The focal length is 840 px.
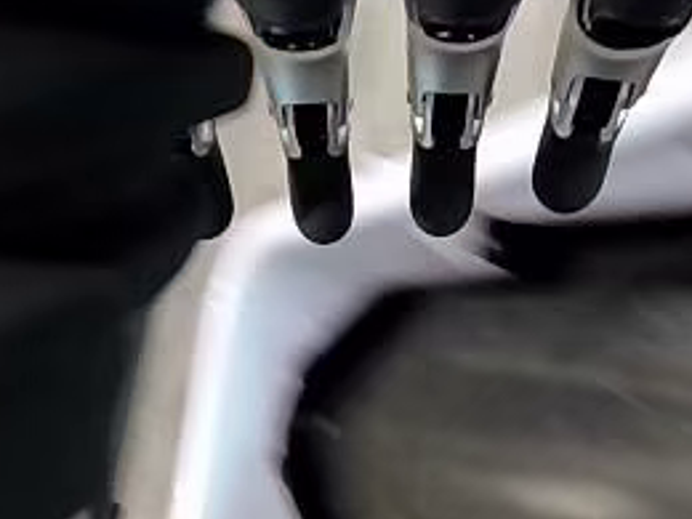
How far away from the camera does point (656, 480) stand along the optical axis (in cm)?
24.0

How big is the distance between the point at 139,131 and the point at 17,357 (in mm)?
18

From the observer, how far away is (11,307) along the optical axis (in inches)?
2.23

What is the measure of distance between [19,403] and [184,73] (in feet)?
0.085

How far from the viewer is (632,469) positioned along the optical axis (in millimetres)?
246

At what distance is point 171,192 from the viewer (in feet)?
0.210

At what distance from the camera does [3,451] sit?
0.060m

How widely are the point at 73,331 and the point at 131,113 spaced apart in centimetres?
1.6

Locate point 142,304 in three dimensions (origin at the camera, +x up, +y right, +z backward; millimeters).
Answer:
(-4, -16, -65)

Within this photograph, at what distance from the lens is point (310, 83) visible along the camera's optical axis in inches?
5.64

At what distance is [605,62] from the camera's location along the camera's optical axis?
0.416 feet

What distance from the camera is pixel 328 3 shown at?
11.4 centimetres

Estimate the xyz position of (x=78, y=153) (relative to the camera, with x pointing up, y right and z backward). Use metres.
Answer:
(0.007, -0.017, -0.057)

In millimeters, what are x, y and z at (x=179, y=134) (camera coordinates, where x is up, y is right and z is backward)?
(9, -12, -63)

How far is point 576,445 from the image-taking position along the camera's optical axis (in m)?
0.260
